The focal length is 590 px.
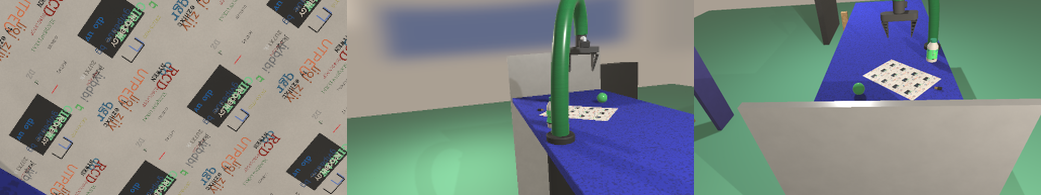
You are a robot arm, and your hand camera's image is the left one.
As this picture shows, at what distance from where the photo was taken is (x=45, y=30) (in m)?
0.291

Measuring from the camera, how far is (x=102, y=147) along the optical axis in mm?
315

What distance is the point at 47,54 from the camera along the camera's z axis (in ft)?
0.969

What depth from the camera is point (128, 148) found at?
1.034ft

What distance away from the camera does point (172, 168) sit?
0.320m

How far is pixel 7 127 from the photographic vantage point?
1.018 feet

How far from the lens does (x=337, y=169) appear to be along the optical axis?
321 millimetres

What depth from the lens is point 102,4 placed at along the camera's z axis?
286mm
